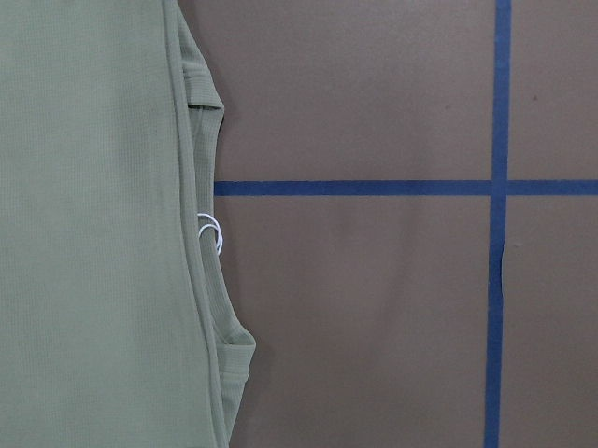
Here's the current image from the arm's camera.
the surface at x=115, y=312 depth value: 29.5 centimetres
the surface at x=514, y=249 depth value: 28.1 centimetres
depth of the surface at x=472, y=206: 28.1 centimetres
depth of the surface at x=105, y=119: 28.9 centimetres
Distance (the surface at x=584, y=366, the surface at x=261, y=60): 29.3 centimetres
